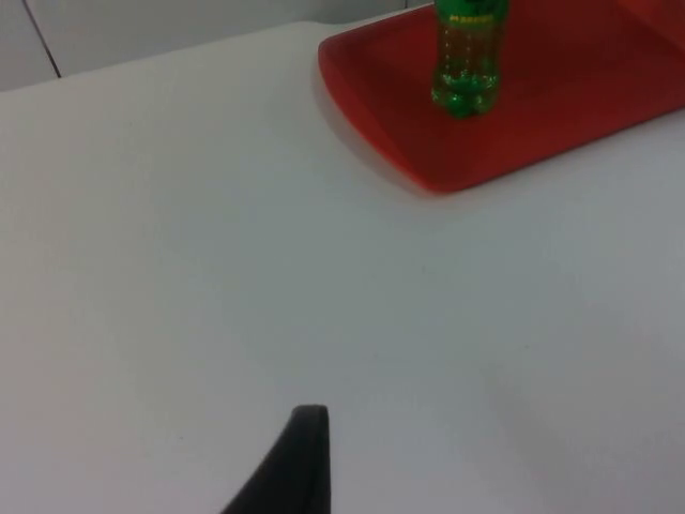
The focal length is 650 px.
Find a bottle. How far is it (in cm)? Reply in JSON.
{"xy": [469, 24], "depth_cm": 53.7}
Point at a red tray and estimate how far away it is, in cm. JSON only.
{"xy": [589, 72], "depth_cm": 64.9}
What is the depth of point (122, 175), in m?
0.600
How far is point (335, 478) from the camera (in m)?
0.406
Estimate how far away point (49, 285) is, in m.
0.521
